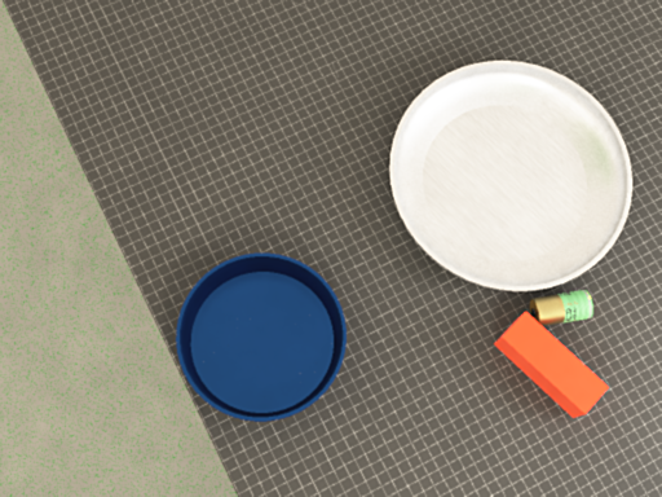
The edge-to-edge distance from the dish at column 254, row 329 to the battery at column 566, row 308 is 17 centimetres.
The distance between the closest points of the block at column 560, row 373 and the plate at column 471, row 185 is 2 centimetres.
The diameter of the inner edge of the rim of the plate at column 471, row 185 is 22 centimetres.
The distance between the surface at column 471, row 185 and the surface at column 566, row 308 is 15 centimetres.
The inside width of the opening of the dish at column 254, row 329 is 14 centimetres.
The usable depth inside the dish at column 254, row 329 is 3 centimetres.
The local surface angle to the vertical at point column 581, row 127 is 64°.
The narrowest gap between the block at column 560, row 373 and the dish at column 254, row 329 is 14 centimetres.
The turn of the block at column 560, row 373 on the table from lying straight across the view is 44°.
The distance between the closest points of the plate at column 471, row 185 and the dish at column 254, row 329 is 9 centimetres.
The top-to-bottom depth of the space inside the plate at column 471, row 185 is 3 centimetres.
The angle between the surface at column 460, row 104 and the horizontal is 21°.
